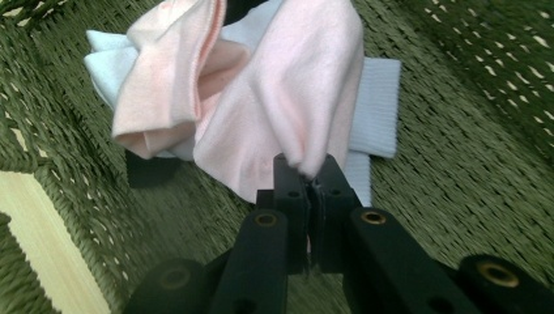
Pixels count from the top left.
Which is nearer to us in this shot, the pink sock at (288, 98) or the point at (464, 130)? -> The pink sock at (288, 98).
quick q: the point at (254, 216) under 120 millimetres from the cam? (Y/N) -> Y.
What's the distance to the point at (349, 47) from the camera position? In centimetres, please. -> 10.3 centimetres.
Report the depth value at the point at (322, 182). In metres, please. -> 0.087 metres.
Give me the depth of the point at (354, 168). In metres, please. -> 0.187 metres.
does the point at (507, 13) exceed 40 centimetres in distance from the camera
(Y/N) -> N.
